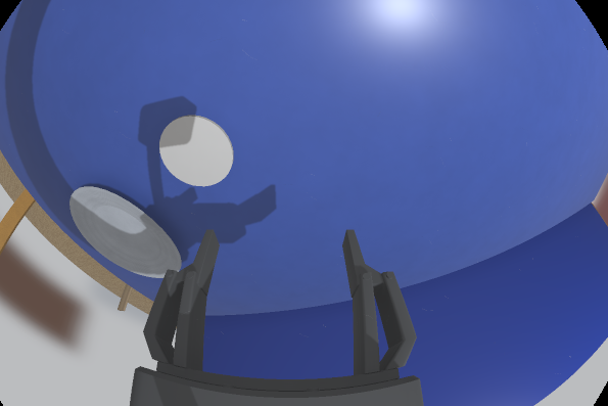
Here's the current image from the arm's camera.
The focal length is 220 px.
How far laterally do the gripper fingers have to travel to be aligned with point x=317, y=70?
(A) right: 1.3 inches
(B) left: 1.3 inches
(A)
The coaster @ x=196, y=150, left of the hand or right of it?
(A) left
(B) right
(A)
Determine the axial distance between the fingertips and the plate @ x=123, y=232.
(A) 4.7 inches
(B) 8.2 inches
(A)
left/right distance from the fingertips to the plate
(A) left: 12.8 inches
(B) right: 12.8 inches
(A)
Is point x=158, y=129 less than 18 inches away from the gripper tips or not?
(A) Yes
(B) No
(A)
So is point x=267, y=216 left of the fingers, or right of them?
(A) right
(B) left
(B)
